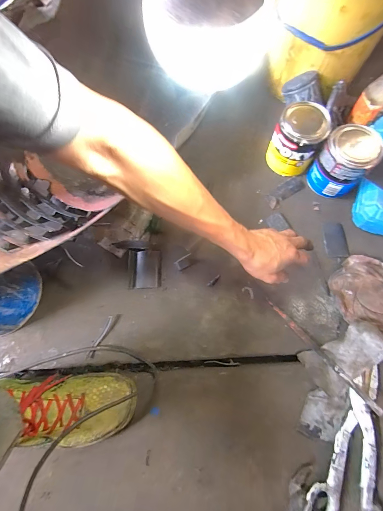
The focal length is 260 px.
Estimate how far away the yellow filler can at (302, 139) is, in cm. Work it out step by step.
Opposite edges: (318, 103), (274, 173)
Real size ≈ 18.4 cm
Size in pixels = √((318 − 274)² + (173 − 103)²) = 83 px
Depth = focal length × real size ÷ size in pixels = 260 × 18.4 ÷ 83 = 57.6 cm
